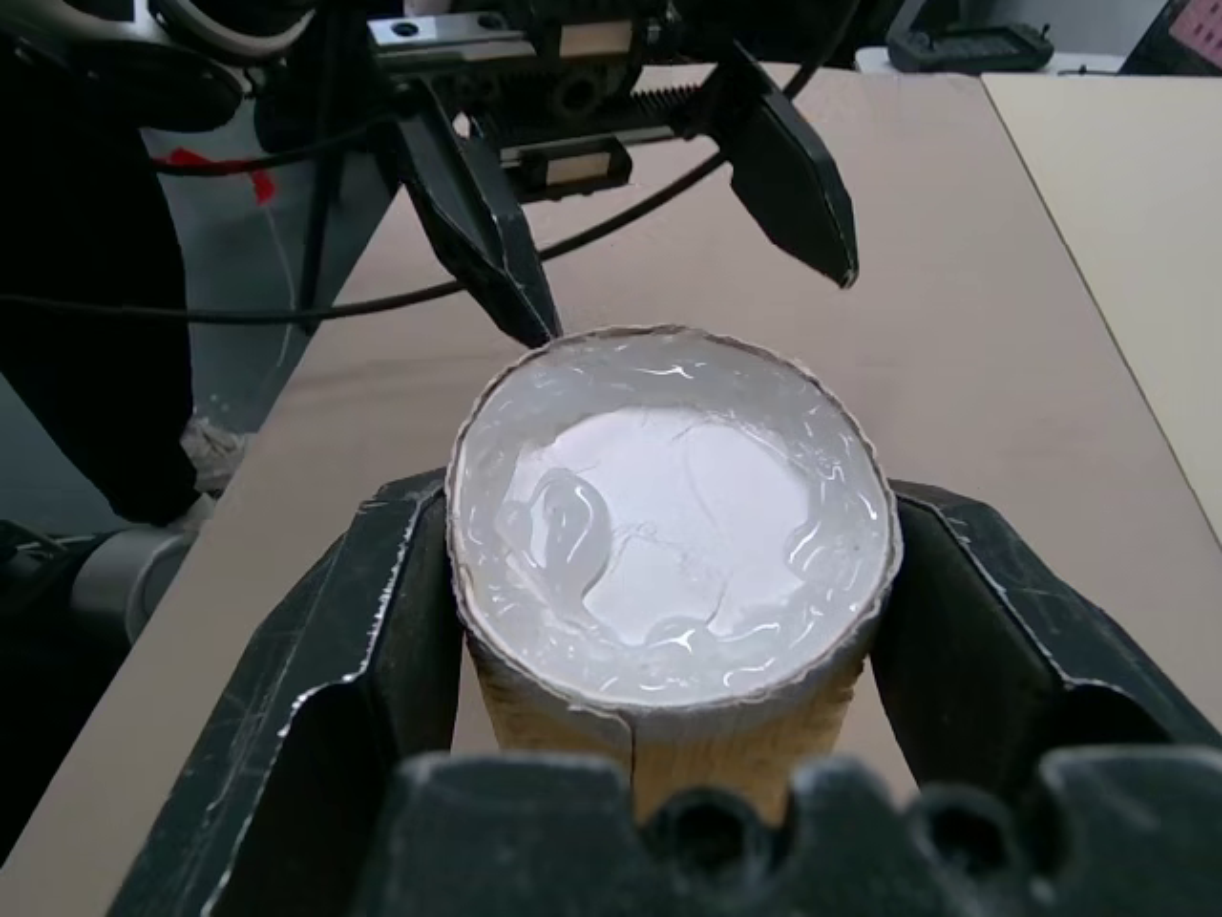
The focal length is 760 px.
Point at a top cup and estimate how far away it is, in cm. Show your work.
Position in the image: (673, 501)
Edges: (447, 494), (869, 645)
Span in pixels = √((869 - 447)² + (645 - 494)²) = 448 px
True span ≈ 4.9 cm
Distance = focal length × true span / span in pixels = 760 × 4.9 / 448 = 8.3 cm
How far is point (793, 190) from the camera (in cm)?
18.2
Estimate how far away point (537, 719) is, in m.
0.078
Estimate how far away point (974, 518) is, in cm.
7.9
